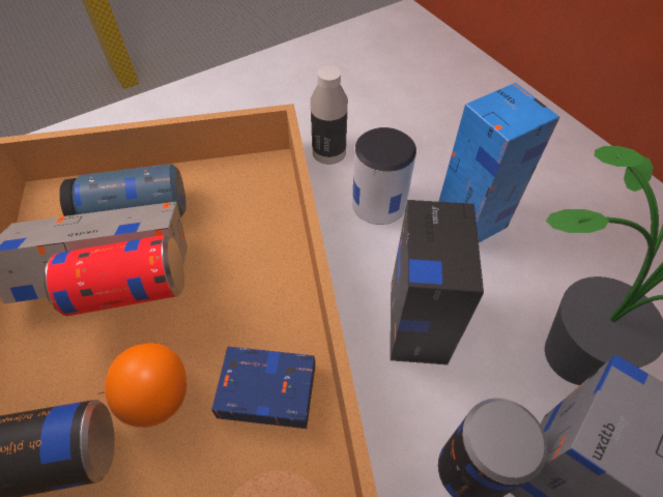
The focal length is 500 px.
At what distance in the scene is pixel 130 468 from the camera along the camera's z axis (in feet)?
1.612

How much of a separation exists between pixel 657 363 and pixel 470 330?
206mm

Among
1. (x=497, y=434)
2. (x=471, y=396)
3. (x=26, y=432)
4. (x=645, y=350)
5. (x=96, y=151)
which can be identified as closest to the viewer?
(x=497, y=434)

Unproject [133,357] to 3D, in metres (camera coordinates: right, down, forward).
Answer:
(-0.188, 0.104, 0.475)

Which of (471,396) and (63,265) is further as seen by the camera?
(471,396)

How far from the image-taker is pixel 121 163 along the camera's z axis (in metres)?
0.712

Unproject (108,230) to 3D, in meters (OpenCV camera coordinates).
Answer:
(-0.246, -0.020, 0.552)

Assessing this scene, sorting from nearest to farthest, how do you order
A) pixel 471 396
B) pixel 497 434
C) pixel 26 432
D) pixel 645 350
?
1. pixel 497 434
2. pixel 26 432
3. pixel 645 350
4. pixel 471 396

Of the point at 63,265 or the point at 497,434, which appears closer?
the point at 497,434

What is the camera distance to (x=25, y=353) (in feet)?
1.837

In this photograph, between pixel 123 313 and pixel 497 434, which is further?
pixel 123 313

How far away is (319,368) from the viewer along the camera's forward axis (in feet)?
1.808

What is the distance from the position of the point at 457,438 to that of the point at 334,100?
1.413ft

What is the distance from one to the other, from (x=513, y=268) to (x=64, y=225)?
1.774ft

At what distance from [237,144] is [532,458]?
1.782 feet

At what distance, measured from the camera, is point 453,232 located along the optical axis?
46.1 centimetres

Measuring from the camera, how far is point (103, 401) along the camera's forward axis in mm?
529

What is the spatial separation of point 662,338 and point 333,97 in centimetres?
45.3

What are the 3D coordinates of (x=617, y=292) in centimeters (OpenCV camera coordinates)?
(29.0, 4.5, 50.8)

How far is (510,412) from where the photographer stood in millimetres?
406

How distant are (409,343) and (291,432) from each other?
151 mm

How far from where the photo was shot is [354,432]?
0.442 m

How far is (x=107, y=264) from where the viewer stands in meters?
0.492
